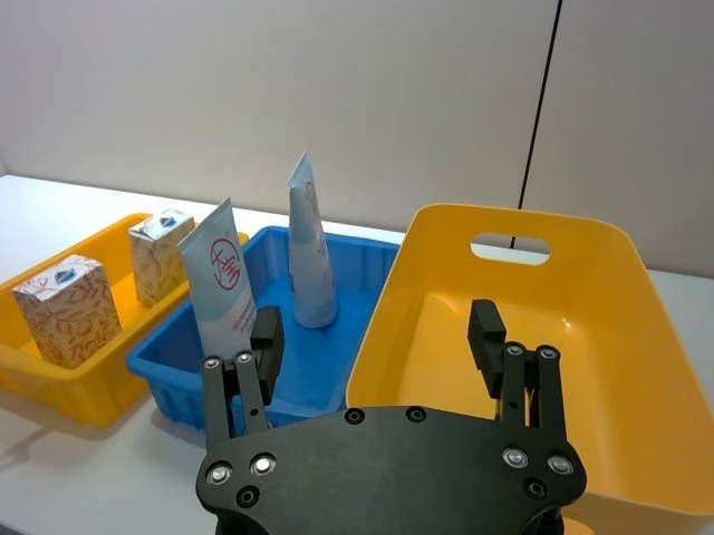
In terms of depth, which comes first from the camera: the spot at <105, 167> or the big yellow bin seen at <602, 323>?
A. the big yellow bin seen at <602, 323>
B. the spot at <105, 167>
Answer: A.
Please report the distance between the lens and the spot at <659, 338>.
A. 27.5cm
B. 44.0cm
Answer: A.
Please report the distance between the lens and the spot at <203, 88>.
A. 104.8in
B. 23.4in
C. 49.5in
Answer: B.
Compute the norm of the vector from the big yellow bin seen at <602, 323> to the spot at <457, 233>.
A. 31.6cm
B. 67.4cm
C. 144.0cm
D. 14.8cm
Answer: D.
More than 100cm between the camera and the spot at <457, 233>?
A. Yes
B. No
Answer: B.
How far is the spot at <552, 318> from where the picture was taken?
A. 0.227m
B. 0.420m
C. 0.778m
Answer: B.
